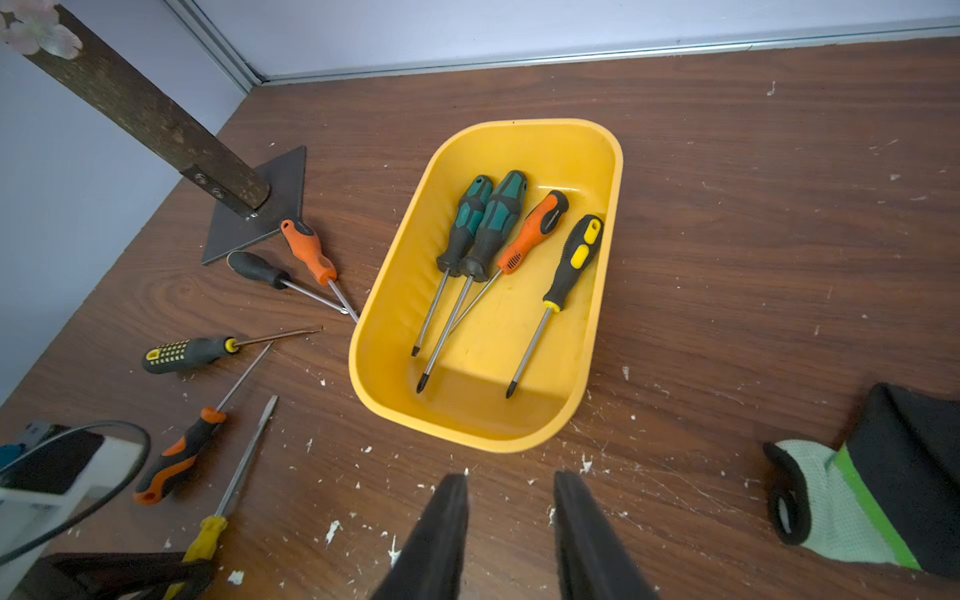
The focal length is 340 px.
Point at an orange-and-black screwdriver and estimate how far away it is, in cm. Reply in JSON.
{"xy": [168, 471], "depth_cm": 29.2}
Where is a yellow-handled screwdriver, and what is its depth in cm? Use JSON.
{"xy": [201, 551], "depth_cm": 26.5}
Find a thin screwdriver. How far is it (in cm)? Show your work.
Pixel: (581, 246)
Edges: (506, 396), (596, 216)
Span in pixels = √((596 − 506)² + (396 − 216)²) = 201 px
Actual span ≈ 15.6 cm
Distance from the camera = focal length × actual span ÷ span in pixels = 340 × 15.6 ÷ 201 = 26.4 cm
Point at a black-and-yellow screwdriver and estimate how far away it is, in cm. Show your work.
Pixel: (181, 355)
Edges: (141, 363), (321, 329)
Span in pixels = √((321 − 141)² + (363 − 329)²) = 183 px
Actual span ≈ 19.8 cm
Distance from the camera = focal length × actual span ÷ span in pixels = 340 × 19.8 ÷ 183 = 36.8 cm
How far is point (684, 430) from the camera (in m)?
0.224
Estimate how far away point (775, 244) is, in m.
0.262
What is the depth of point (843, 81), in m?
0.313
